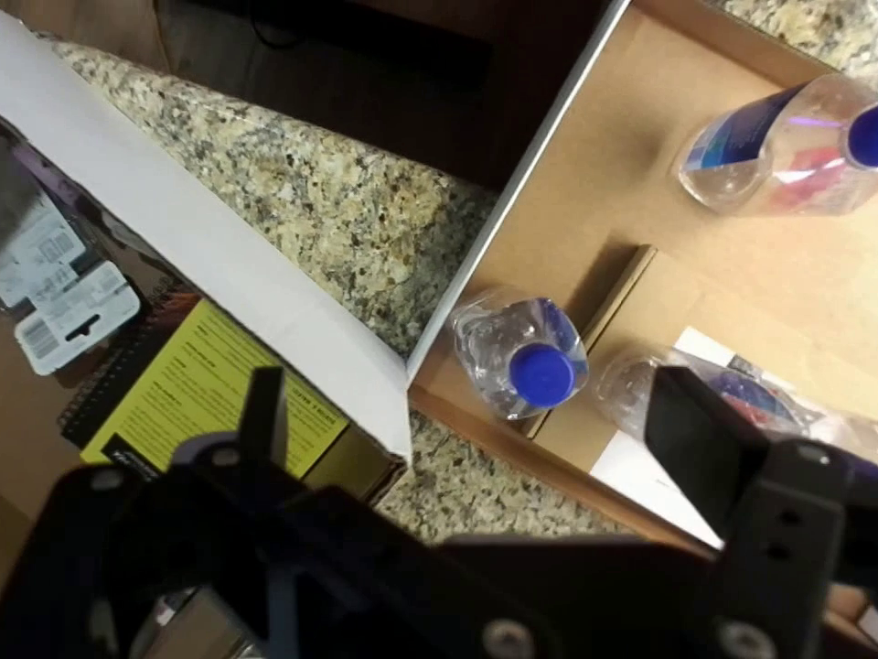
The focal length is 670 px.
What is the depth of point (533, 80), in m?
1.270
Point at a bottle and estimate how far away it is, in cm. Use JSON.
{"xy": [800, 154], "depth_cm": 34.6}
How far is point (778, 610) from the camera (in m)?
0.074
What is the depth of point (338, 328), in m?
0.415
